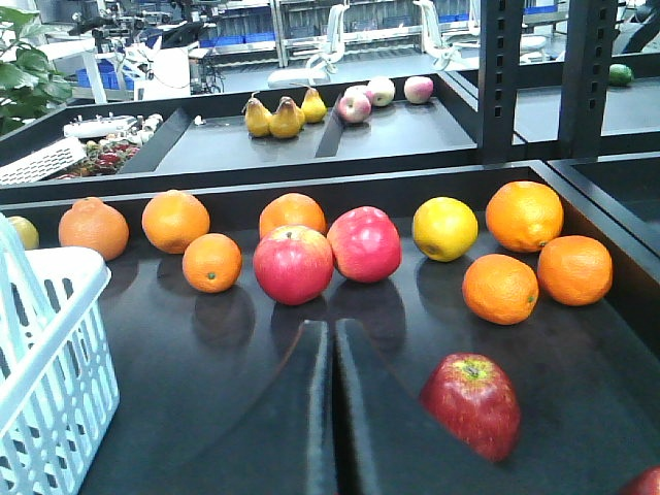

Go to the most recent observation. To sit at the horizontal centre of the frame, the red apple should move left.
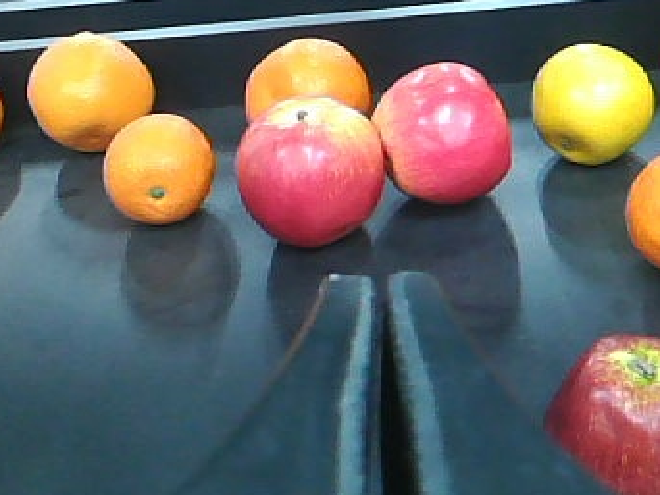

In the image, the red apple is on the right.
